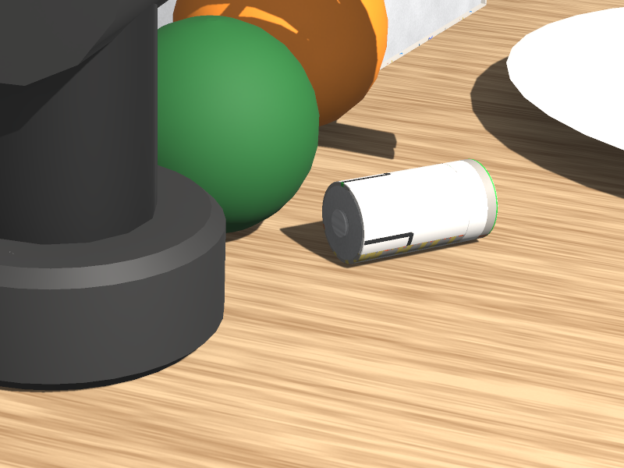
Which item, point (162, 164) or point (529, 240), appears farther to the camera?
point (529, 240)

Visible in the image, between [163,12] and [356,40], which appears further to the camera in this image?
[163,12]

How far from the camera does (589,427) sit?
421mm

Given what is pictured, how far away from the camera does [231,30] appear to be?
1.643 ft

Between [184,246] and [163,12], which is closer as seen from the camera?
[184,246]

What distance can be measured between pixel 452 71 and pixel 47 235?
310 millimetres

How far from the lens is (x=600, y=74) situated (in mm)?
671

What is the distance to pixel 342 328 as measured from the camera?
1.535 feet

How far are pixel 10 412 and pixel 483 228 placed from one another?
17.3 cm

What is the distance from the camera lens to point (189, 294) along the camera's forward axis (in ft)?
1.43

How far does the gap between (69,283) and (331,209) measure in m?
0.12

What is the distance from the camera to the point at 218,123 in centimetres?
48.5

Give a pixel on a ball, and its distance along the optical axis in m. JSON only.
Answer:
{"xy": [235, 115], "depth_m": 0.487}

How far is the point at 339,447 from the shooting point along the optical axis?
1.334ft

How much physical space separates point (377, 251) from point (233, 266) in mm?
45

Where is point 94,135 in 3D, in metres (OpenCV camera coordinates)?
(-0.056, -0.025, 0.420)

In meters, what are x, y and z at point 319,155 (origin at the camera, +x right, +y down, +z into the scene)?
(0.003, -0.029, 0.598)

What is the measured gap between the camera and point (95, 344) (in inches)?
16.57
